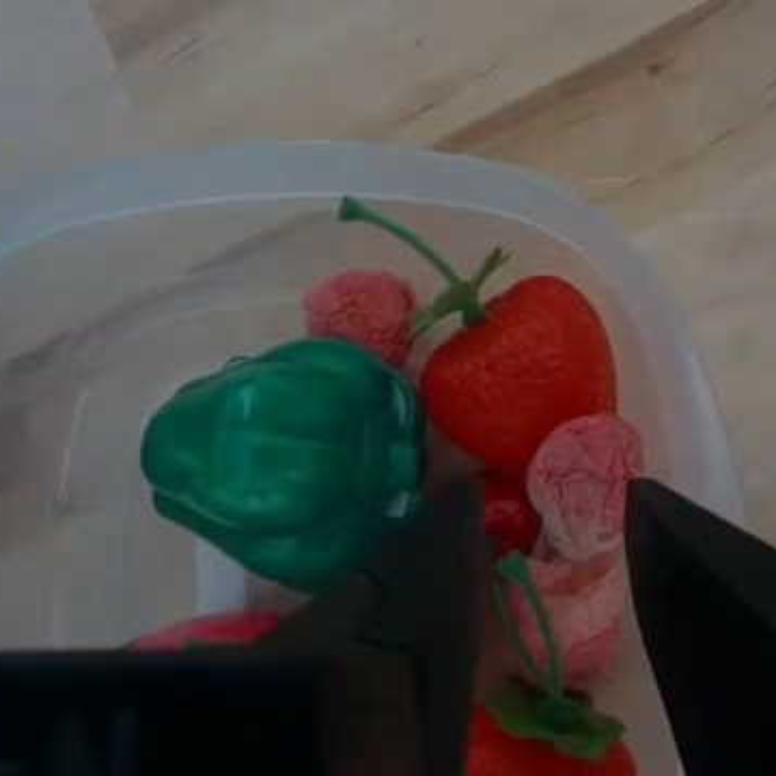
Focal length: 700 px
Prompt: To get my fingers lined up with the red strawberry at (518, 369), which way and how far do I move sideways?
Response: Left by 0.2 inches.

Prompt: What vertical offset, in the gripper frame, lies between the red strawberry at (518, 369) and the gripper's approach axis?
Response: Up by 0.7 inches.

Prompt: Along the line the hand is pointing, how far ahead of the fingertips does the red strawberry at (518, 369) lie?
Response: 0.8 inches.

